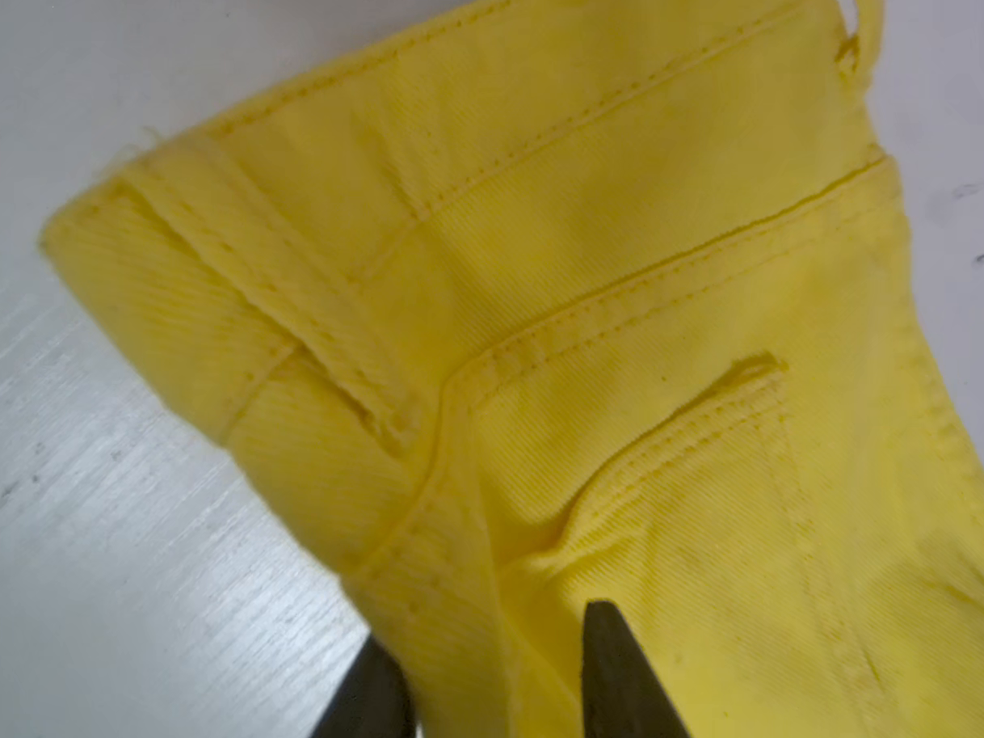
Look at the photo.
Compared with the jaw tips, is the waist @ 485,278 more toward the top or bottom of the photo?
Top

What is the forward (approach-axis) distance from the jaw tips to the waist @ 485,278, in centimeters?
6.9 cm

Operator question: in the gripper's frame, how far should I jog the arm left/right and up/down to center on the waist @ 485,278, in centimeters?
Left by 0.3 cm, up by 3.5 cm

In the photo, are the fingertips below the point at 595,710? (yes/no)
No

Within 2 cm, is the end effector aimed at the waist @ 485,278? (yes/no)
No

